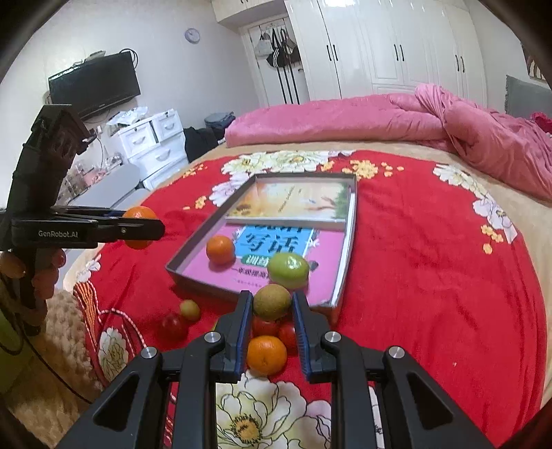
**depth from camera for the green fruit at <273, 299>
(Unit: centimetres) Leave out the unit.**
11

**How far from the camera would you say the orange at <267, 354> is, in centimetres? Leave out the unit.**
17

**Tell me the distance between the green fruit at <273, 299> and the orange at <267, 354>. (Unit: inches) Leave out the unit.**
3

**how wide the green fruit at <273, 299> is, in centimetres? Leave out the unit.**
2

